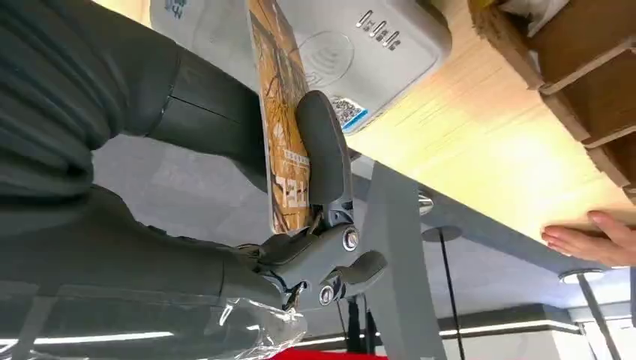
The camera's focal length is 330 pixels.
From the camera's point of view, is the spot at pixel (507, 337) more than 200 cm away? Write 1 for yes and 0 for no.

1

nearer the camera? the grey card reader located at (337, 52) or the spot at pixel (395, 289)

The grey card reader located at (337, 52).

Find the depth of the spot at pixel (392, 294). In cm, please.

About 114.3 cm.

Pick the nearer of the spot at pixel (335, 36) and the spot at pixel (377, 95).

The spot at pixel (335, 36).

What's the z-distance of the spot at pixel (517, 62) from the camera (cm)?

About 10.0 cm.

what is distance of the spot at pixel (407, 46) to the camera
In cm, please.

About 14.8 cm.

